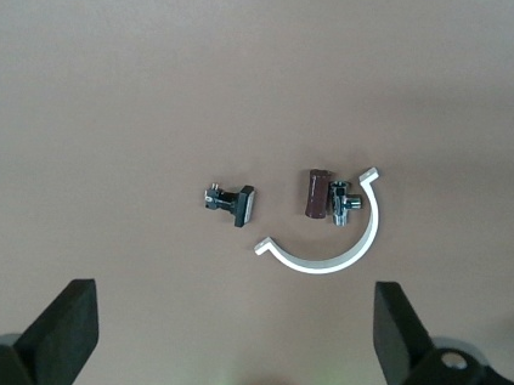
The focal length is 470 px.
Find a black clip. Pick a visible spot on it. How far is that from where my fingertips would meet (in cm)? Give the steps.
Where the fingertips would meet: at (235, 308), depth ≈ 16.4 cm
Black clip: at (233, 202), depth ≈ 64.0 cm
Forward = object depth − fingertip depth = 64.0 − 16.4 = 47.6 cm
Right of the fingertips ≈ -3.2 cm
Down from the fingertips ≈ 3.5 cm
Total distance = √(forward² + right² + down²) = √(47.6² + (-3.2)² + 3.5²) = 47.8 cm
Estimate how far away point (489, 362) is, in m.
0.69
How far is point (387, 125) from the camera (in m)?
0.62
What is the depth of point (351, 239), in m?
0.66
